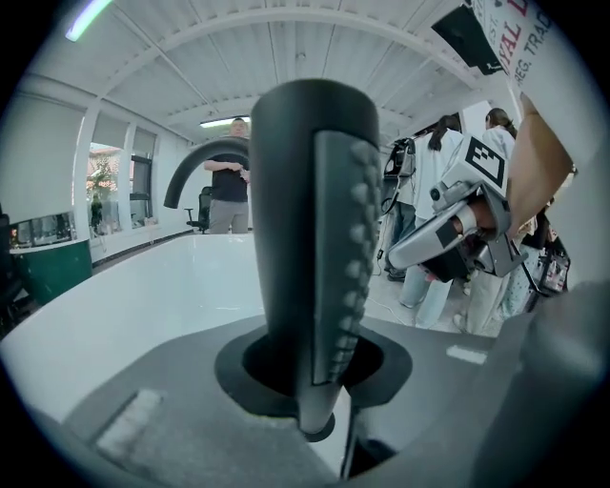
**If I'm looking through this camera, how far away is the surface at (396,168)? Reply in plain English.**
It's roughly 1299mm from the lens.

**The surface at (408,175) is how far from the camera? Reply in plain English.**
Estimated at 1180mm.

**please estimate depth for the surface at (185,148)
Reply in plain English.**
The camera is 2928mm from the surface at (185,148).

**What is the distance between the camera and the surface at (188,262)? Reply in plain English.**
The depth is 710mm.

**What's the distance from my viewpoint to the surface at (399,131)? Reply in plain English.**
2658mm.

